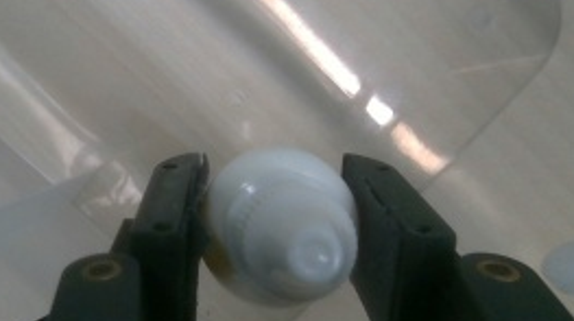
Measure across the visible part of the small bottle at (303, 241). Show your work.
Actual span ≈ 2.5 cm
Endpoints: (212, 241), (356, 241)
Span in pixels = 356 − 212 = 144 px
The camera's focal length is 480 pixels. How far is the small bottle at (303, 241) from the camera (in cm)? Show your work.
Depth = focal length × actual span ÷ span in pixels = 480 × 2.5 ÷ 144 = 8.3 cm
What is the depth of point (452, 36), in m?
0.169
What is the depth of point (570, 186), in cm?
17.6
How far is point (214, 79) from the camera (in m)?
0.171
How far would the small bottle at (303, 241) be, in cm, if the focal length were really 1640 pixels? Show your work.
Depth = focal length × actual span ÷ span in pixels = 1640 × 2.5 ÷ 144 = 28.5 cm
